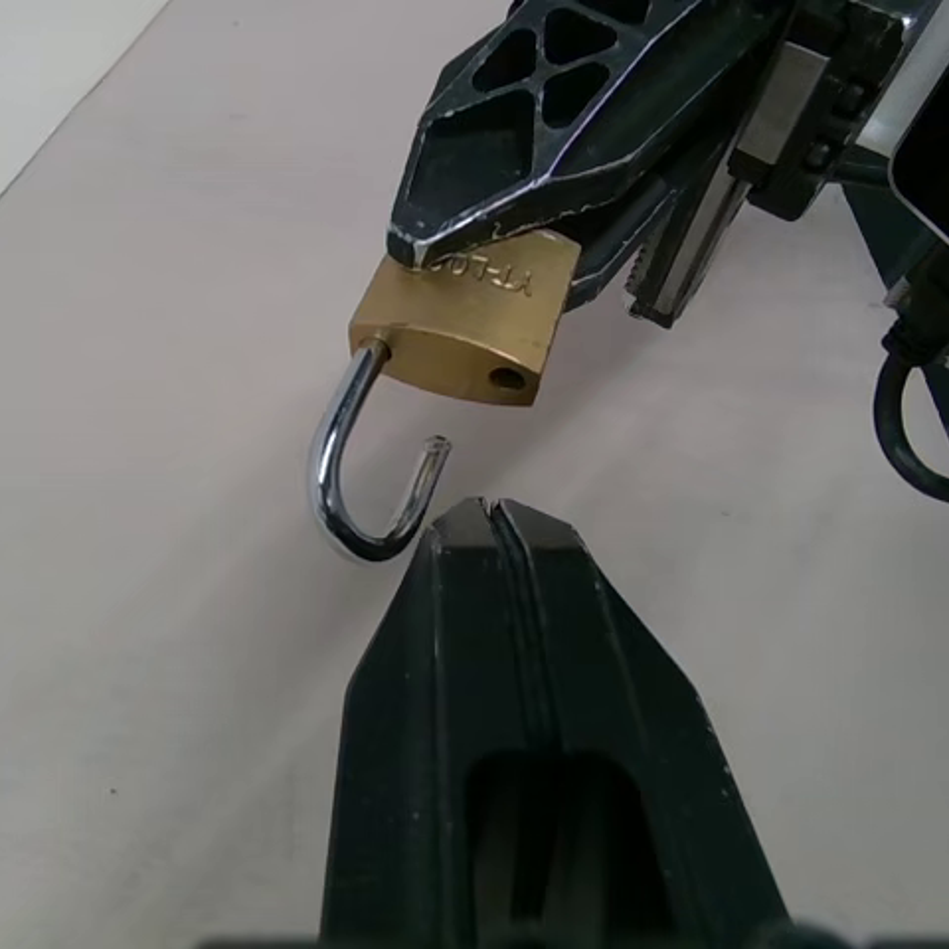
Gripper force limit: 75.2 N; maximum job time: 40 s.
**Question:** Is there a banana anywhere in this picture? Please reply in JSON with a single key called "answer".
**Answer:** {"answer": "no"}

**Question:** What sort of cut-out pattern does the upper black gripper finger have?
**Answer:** It has a lattice of angular recesses separated by crossing ribs.

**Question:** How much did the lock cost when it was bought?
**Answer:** Can't tell from the photo.

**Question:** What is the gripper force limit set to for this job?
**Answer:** The gripper force limit is set to 75.2 N.

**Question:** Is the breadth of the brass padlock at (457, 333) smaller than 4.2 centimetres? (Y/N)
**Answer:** Y

